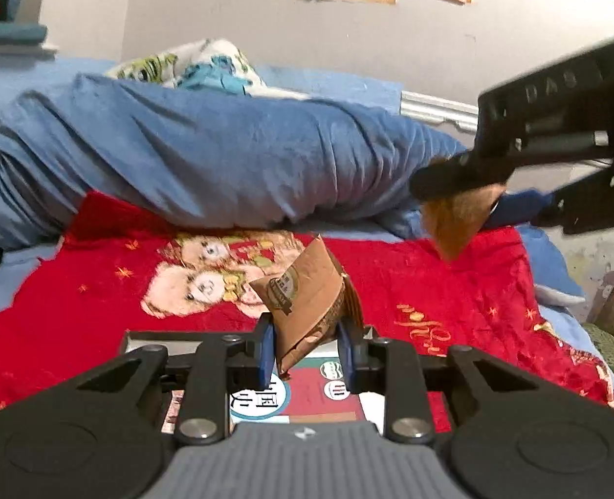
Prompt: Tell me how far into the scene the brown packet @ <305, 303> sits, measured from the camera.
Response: 13.2 centimeters

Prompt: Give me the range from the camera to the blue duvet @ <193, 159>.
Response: 64.4 centimeters

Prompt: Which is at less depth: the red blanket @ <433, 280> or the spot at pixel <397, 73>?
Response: the red blanket @ <433, 280>

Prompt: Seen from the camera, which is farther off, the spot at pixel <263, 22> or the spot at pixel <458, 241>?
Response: the spot at pixel <263, 22>

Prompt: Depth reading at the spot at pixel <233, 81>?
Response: 88.1 centimeters

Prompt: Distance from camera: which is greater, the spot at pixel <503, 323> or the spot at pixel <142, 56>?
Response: the spot at pixel <142, 56>

